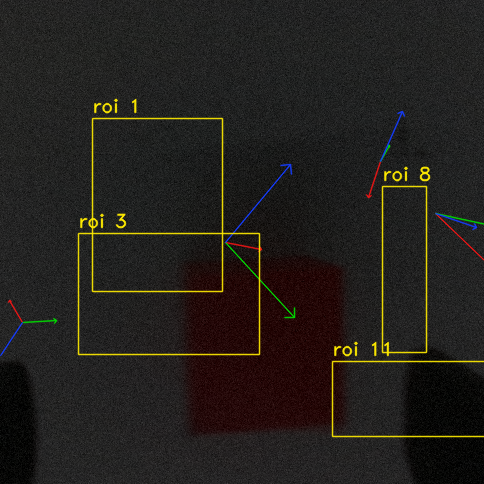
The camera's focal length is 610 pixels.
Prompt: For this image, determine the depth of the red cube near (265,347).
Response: 7.0 in

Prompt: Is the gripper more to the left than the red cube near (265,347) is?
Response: yes

